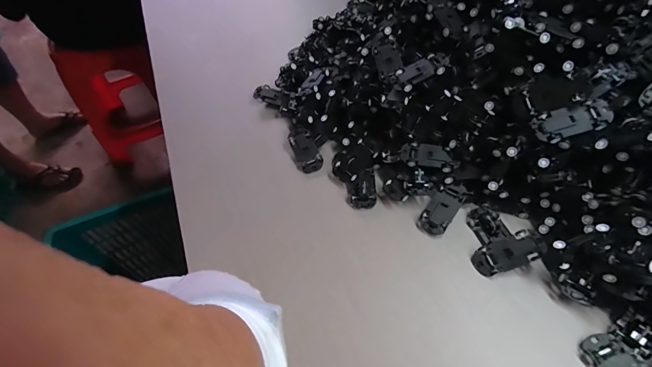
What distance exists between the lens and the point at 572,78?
0.331 metres

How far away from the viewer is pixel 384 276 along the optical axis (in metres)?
0.361

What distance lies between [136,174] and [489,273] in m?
1.530

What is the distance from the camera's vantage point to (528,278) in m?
0.353

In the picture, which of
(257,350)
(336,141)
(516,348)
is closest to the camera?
(257,350)

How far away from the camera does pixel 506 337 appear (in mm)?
323

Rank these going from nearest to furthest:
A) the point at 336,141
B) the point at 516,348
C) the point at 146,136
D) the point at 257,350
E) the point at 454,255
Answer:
the point at 257,350 < the point at 516,348 < the point at 454,255 < the point at 336,141 < the point at 146,136

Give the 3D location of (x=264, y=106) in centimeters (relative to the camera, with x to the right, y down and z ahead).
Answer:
(-9.0, -11.3, 51.8)

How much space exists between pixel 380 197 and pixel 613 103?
0.241m

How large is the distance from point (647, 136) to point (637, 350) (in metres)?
0.185

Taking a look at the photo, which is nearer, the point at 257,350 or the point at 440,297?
the point at 257,350

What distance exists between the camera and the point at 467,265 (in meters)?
0.362

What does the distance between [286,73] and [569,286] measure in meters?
0.434

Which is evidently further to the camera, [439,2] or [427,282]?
[439,2]

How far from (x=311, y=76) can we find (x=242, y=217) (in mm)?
225

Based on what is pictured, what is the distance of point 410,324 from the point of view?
33.7cm

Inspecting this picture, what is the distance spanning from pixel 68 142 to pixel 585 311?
1733mm

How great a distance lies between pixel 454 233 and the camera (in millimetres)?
381

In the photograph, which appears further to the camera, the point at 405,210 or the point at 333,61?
the point at 333,61

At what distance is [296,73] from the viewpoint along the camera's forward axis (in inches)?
20.45

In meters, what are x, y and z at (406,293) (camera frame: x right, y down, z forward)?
(0.081, 0.110, 0.352)

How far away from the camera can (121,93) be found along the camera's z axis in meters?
1.545

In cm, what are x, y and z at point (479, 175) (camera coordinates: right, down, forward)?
(17.0, -0.9, 39.1)
